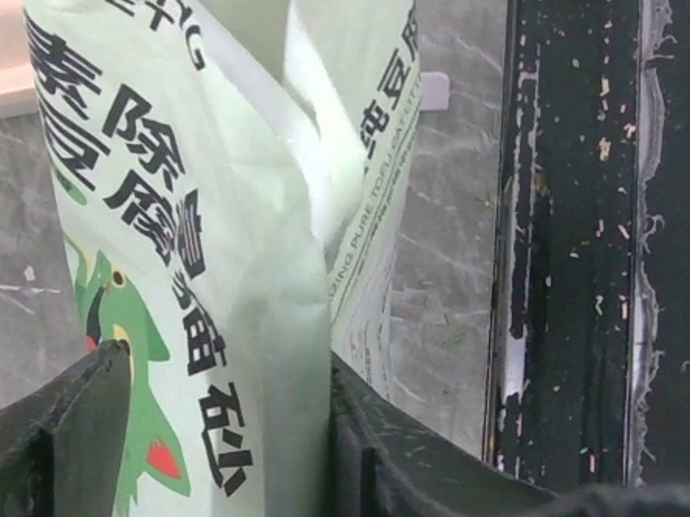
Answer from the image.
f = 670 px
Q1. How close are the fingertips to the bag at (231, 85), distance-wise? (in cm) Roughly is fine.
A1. 6 cm

